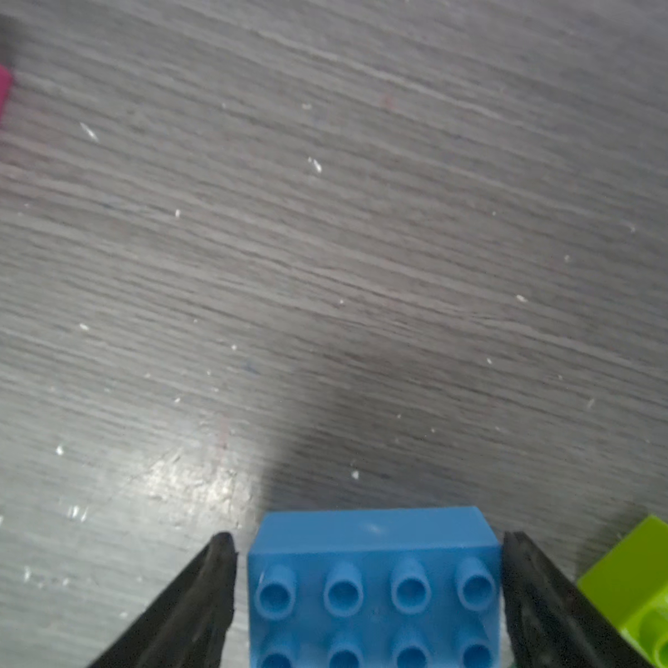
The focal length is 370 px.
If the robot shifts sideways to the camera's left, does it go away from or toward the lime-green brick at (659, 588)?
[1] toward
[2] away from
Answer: [2] away from
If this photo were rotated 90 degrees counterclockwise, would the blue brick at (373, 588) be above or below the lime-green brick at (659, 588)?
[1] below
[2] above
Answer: [1] below
